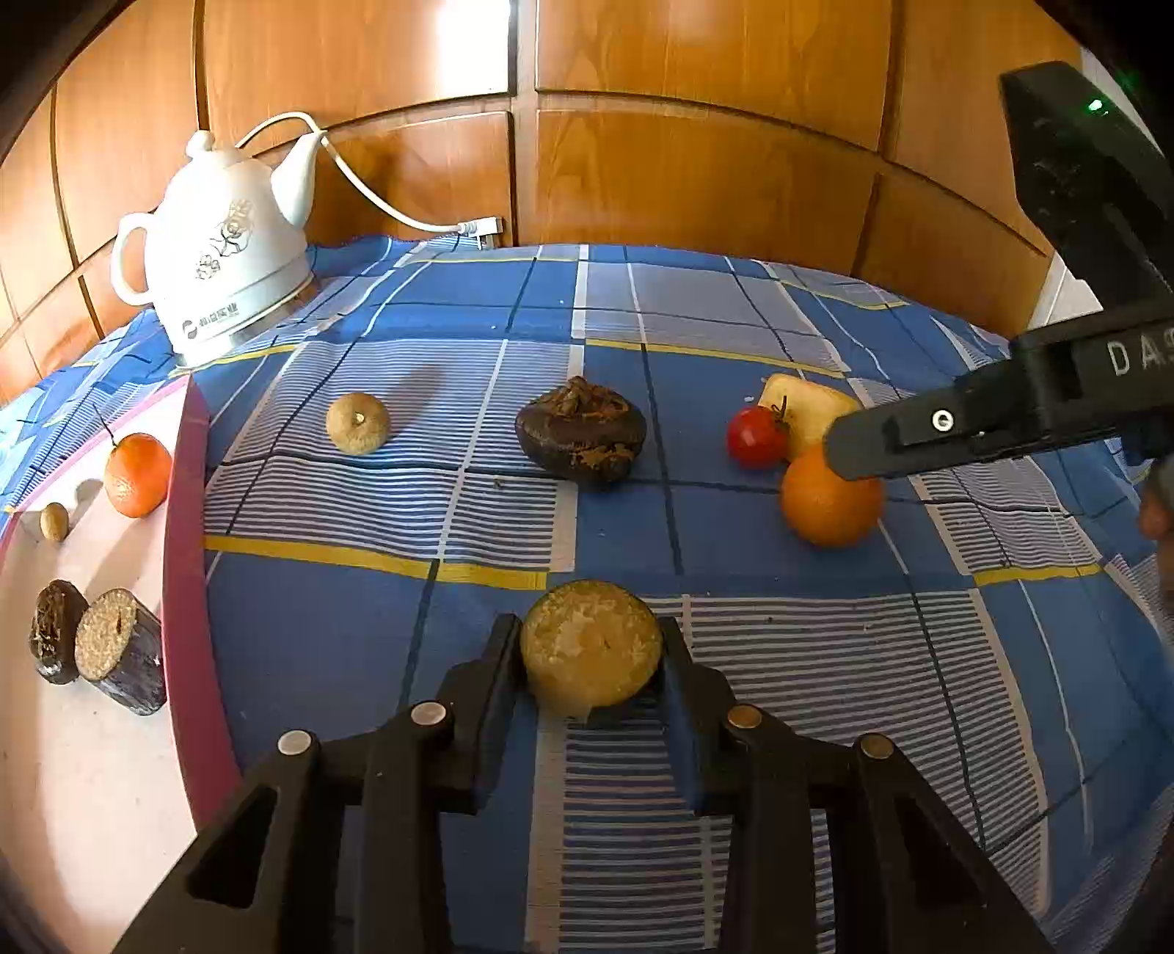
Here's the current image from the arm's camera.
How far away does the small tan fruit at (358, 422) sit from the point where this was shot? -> 157 millimetres
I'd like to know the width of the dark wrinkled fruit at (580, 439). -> 45 millimetres
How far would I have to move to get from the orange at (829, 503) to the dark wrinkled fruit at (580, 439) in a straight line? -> 88 millimetres
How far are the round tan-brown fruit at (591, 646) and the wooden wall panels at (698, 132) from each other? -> 463 millimetres
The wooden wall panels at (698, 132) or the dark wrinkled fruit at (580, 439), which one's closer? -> the dark wrinkled fruit
